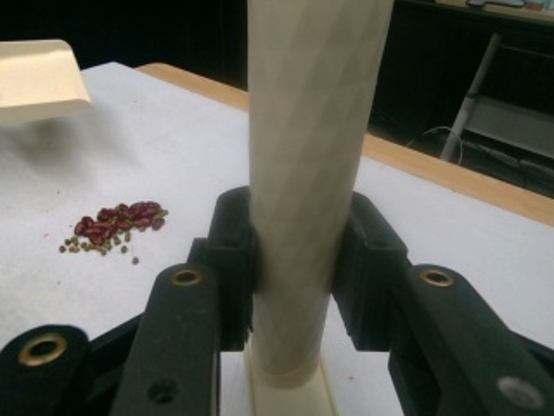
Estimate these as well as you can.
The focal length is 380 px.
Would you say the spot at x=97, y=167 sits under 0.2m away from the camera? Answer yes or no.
no

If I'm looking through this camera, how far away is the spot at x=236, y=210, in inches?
The camera is 4in from the spot at x=236, y=210.

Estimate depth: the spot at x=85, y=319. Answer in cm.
Looks like 25cm.

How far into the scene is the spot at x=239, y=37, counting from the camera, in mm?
Approximately 1466mm.

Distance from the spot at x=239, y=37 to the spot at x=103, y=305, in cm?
roughly 141cm

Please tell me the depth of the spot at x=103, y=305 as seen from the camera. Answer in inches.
The camera is 10in from the spot at x=103, y=305.

